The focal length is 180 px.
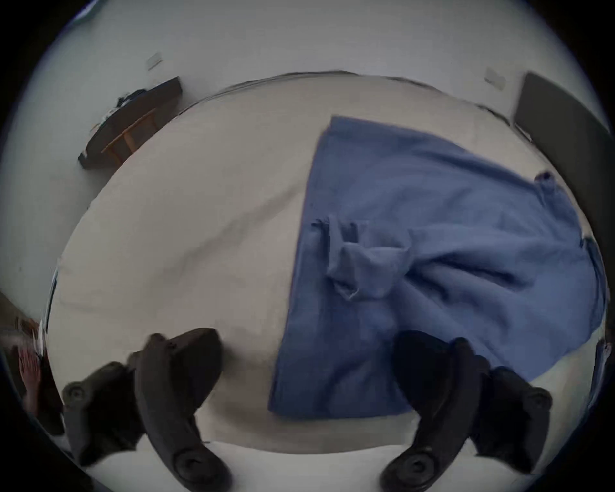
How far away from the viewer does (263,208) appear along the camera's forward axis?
145 mm

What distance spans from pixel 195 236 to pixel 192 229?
0.010 m

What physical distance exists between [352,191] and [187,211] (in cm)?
15.8

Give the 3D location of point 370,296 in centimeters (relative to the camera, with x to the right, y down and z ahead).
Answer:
(3.6, 2.8, 9.8)

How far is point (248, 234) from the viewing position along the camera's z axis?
13.1 cm

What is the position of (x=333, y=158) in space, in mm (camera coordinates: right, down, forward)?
(27, -90, 175)

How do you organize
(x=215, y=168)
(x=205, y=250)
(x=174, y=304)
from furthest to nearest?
(x=215, y=168), (x=205, y=250), (x=174, y=304)

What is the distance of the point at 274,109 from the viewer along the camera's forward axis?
317mm

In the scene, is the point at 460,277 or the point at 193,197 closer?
the point at 460,277

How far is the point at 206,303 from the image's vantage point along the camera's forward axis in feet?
0.338

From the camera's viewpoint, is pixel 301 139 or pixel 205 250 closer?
pixel 205 250

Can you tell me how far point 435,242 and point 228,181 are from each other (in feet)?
0.640

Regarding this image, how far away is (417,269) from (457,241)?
0.041 m

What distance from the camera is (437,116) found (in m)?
0.278

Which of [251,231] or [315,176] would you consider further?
[315,176]

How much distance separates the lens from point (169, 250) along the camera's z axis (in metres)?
0.132

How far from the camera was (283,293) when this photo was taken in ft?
0.340

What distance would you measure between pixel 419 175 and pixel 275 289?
0.168 m

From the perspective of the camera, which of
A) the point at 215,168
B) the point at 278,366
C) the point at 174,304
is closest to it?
the point at 278,366

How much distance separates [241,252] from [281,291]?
0.138 ft

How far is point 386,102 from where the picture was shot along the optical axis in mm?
318

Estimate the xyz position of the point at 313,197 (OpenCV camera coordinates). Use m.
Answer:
(0.005, -0.040, 0.146)

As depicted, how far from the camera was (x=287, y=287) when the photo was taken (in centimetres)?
10.5
